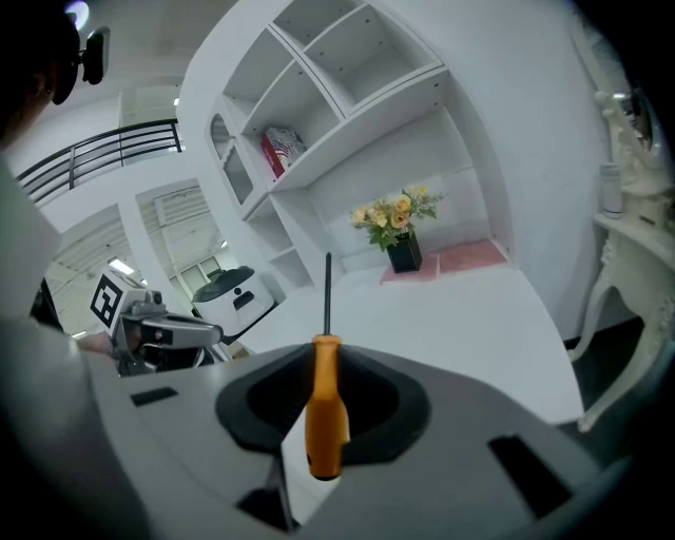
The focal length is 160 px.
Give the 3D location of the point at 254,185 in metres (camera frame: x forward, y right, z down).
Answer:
(0.611, -0.325, -0.368)

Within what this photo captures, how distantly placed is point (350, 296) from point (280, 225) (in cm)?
63.6

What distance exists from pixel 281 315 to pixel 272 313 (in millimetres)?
101

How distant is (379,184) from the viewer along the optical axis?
593mm

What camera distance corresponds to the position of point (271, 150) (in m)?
0.58

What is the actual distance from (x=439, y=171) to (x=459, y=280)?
39.2 cm

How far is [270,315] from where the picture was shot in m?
0.77

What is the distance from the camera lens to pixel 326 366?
104 millimetres

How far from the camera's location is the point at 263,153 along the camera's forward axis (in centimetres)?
60.4

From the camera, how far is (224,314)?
0.95 m

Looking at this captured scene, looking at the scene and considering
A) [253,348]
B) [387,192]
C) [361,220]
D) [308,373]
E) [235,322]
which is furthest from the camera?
[235,322]

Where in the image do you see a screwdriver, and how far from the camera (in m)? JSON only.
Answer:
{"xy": [325, 413], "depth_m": 0.094}

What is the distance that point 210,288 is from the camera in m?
0.95

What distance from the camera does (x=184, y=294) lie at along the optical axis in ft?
11.50

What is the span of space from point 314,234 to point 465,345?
0.70m

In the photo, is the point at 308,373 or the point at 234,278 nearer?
the point at 308,373

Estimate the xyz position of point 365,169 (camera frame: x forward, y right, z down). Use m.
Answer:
(0.591, 0.151, -0.417)

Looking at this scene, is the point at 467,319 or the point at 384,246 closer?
the point at 467,319
